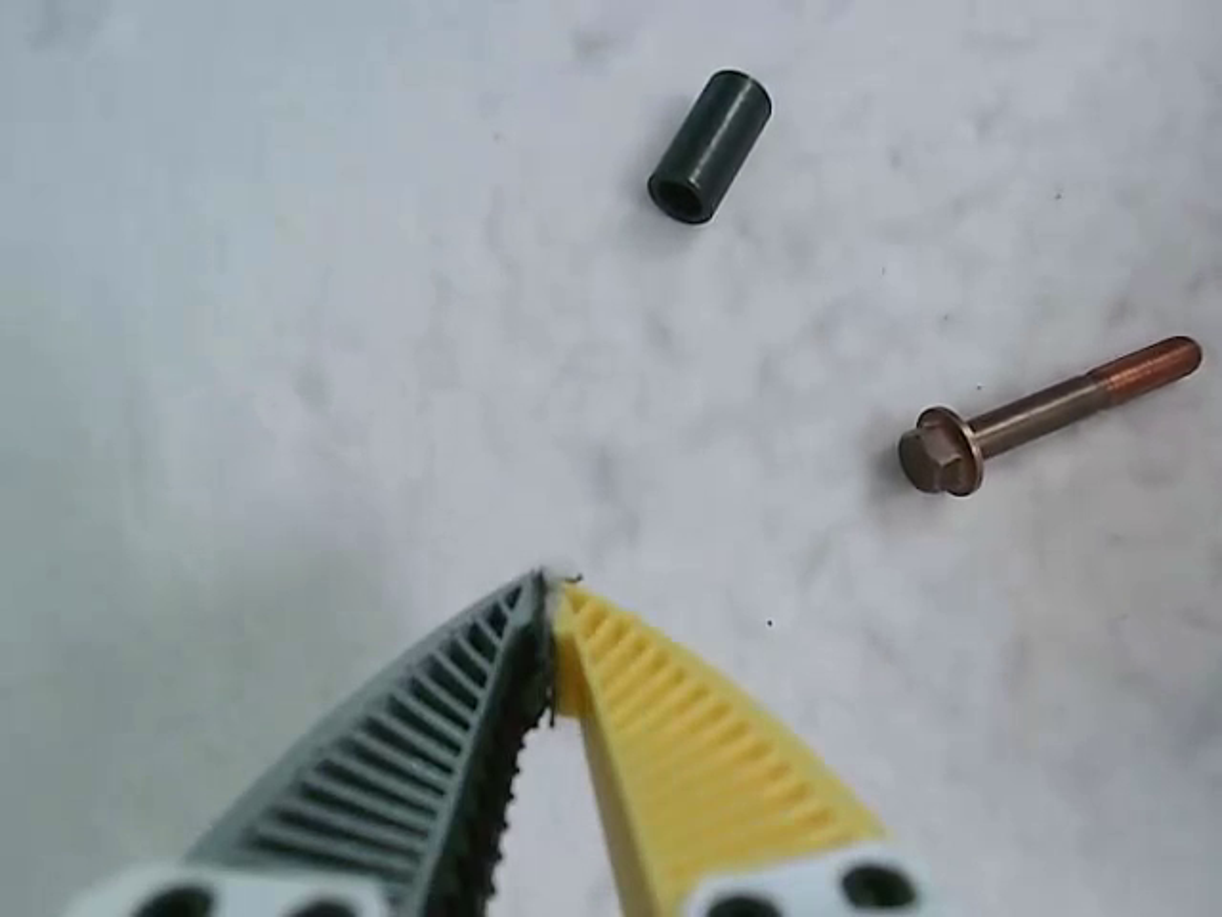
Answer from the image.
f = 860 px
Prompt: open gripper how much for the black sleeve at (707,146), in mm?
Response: 16 mm.

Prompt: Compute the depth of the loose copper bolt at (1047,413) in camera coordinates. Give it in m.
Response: 0.175 m.

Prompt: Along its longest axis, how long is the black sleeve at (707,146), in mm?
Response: 35 mm.

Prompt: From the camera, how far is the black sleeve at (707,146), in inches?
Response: 7.4 in.

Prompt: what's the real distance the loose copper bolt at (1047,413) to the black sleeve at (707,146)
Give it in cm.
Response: 9.0 cm.

